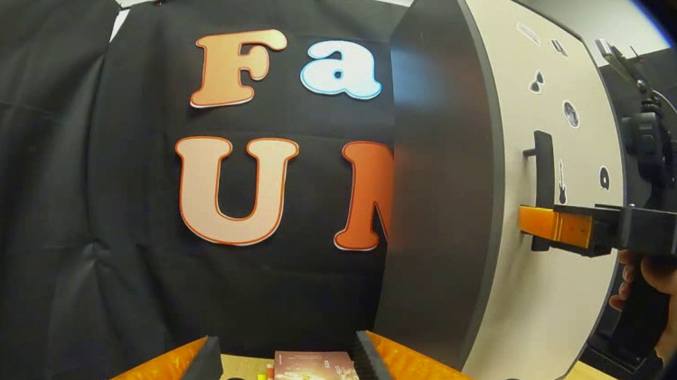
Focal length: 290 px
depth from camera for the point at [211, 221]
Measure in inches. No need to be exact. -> 27 in from the camera.
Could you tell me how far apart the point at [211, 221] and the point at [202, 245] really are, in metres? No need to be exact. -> Roughly 0.08 m in a straight line.
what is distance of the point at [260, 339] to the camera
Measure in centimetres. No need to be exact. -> 69 cm from the camera.
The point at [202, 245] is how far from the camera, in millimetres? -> 691 mm.
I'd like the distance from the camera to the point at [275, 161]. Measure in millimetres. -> Looks like 732 mm.
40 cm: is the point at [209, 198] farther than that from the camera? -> Yep
